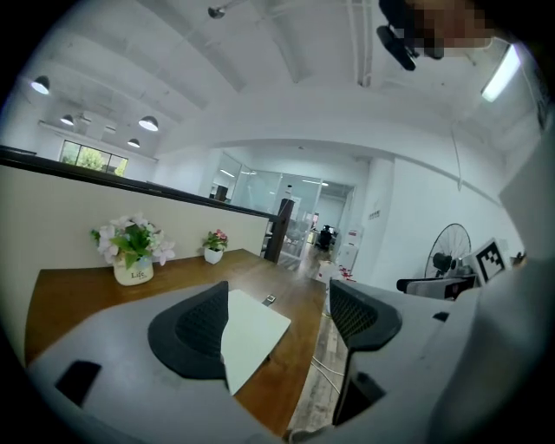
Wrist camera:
[request] Determine the distance from pixel <278, 316> to pixel <302, 217>. Report lengths in centimetres.
[reply] It's about 339.6 centimetres.
[request] Does the camera see pixel <184, 194> at a greater distance than pixel <257, 312>? True or false?
[reply] true
[request] Give the depth of pixel <336, 132> relative to the camera. Report lengths in centimetres.
[reply] It's about 149.4 centimetres away.
